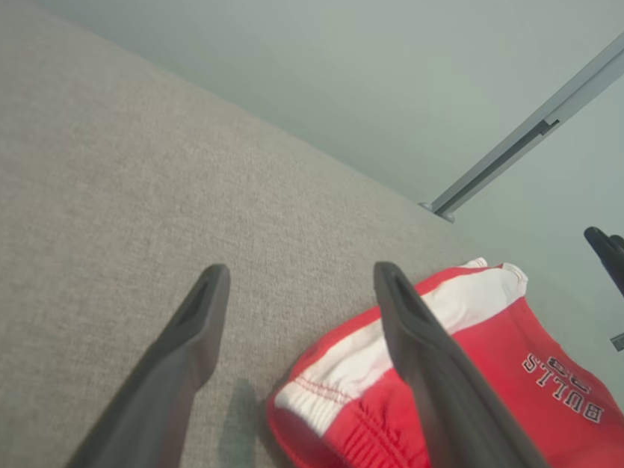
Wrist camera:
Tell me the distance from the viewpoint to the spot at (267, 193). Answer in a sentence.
The camera is separated from the spot at (267, 193) by 0.244 m.
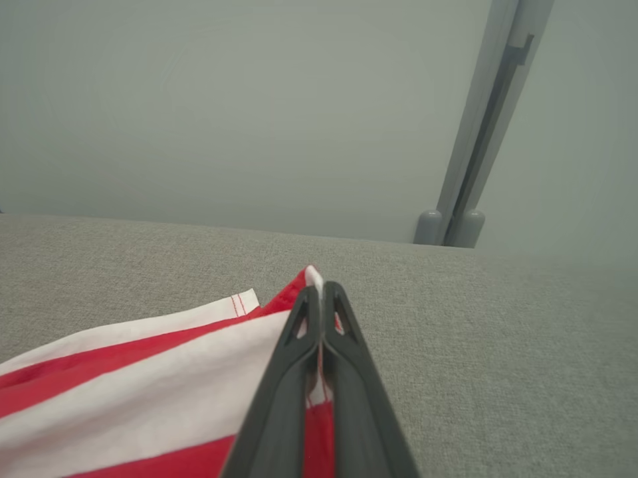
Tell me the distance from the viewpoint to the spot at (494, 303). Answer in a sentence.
The camera is separated from the spot at (494, 303) by 0.223 m.
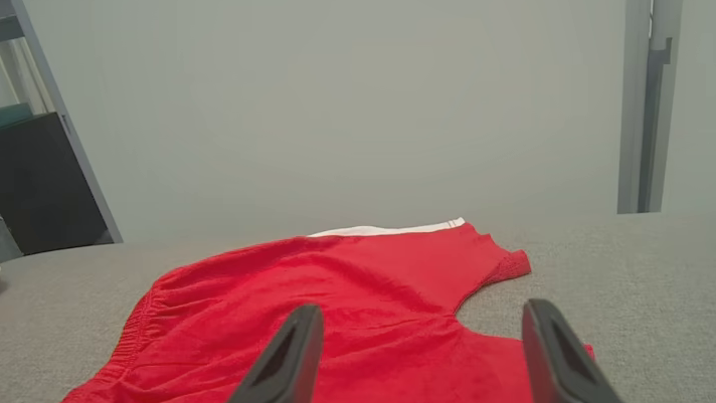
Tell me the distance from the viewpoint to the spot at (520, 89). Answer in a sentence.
The camera is separated from the spot at (520, 89) by 0.740 m.
